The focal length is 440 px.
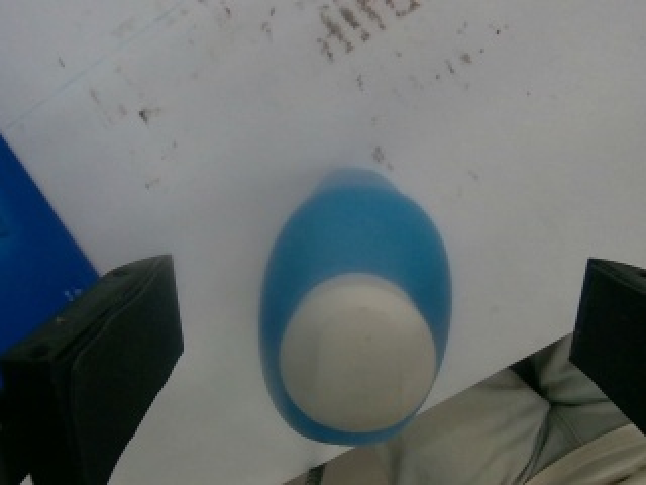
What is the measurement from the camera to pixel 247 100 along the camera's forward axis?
262 millimetres

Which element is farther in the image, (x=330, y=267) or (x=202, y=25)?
(x=202, y=25)

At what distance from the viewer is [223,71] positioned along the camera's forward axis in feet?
0.852

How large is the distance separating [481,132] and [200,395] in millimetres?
248

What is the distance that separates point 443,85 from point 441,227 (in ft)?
0.274

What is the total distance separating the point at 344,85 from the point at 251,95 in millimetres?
55

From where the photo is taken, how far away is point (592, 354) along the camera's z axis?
89 millimetres

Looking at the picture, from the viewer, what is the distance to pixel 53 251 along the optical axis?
25.9 cm

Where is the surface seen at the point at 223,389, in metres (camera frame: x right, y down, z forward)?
(-0.067, 0.099, 0.297)

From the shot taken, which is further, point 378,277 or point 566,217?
point 566,217

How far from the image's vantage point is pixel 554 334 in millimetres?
277

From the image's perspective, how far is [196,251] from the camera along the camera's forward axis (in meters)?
0.280

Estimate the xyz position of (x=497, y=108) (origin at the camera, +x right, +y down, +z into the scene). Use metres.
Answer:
(0.103, -0.079, 0.255)

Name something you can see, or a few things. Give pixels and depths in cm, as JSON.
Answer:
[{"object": "bottle", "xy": [358, 304], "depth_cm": 8.8}]

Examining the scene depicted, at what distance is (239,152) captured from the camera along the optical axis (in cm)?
26.8

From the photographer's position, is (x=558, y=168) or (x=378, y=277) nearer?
(x=378, y=277)

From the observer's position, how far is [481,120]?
257mm

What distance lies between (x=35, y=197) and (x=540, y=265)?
0.314 m
